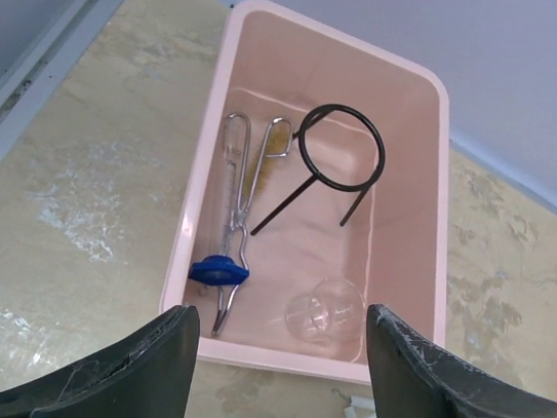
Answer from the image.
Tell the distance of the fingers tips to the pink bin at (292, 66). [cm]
33.2 cm

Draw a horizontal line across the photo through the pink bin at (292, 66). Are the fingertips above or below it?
below

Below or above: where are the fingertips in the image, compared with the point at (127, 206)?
below

